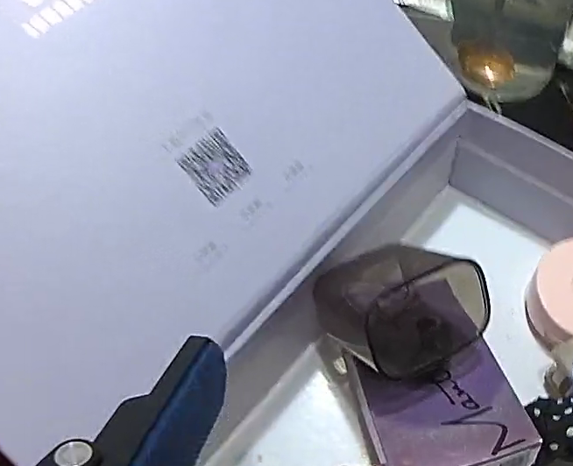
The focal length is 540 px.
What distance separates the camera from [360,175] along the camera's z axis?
7.65 inches

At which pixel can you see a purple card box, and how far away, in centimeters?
(442, 422), 16.5 centimeters

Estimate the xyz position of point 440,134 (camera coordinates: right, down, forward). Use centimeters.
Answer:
(6.3, -4.1, 21.3)

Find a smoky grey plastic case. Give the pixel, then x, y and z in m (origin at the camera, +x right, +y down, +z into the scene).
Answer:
(406,318), at (0.035, 0.026, 0.157)

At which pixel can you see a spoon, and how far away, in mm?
(489, 69), 290 mm

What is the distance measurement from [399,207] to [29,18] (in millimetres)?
161

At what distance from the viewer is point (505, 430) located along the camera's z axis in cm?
15.8

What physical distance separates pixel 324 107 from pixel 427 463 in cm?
12.8

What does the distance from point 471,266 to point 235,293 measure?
0.076 meters

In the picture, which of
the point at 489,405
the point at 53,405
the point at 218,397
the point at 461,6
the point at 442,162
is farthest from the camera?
the point at 461,6

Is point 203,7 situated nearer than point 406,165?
Yes

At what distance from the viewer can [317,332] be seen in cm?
22.2

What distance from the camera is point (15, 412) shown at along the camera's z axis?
5.51 inches

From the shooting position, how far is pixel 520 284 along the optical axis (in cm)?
22.9

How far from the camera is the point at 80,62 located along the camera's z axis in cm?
16.2

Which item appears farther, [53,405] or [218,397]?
[53,405]

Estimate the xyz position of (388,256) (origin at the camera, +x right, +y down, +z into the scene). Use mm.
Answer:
(35, 8, 183)

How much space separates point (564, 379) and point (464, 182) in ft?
0.357

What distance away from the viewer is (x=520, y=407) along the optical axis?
0.537 ft

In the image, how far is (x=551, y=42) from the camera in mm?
290
